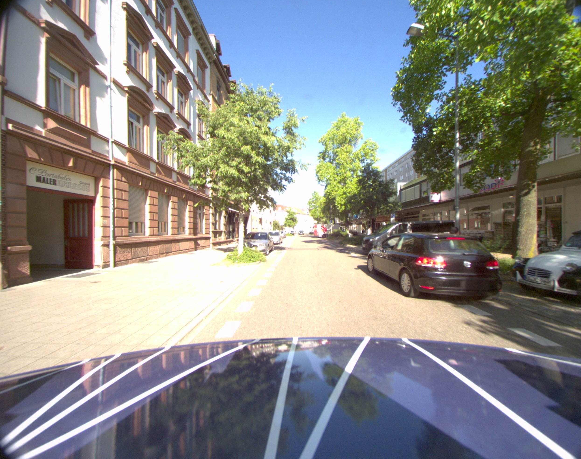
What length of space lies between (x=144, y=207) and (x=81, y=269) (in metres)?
3.51

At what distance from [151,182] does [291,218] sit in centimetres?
4881

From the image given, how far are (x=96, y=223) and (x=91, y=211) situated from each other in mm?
482

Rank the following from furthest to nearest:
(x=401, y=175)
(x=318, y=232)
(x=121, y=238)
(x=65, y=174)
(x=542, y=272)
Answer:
1. (x=401, y=175)
2. (x=318, y=232)
3. (x=121, y=238)
4. (x=65, y=174)
5. (x=542, y=272)

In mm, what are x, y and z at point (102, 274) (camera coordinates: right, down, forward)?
(-6794, 1628, 7850)

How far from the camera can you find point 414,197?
25308 mm

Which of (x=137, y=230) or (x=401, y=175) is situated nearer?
(x=137, y=230)

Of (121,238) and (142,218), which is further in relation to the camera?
(142,218)

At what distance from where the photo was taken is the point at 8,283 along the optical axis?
5.59 meters

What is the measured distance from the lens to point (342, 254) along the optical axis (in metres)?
13.8

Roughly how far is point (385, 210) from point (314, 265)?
1342cm

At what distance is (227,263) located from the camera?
1025 cm

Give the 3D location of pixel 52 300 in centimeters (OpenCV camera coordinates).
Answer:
(-545, 164, 501)

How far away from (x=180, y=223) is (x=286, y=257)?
7.02m

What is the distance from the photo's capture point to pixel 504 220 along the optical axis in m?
13.9

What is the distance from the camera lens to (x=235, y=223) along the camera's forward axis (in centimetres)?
2514

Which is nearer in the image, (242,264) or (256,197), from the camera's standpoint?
(242,264)

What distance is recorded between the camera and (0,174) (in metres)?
5.51

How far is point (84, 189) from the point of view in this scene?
7.77 metres

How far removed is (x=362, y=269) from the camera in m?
8.68

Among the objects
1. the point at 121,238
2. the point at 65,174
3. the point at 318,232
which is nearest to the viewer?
the point at 65,174

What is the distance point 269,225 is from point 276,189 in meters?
40.6

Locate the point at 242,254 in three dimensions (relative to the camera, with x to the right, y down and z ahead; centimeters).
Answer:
(-226, 120, 1021)
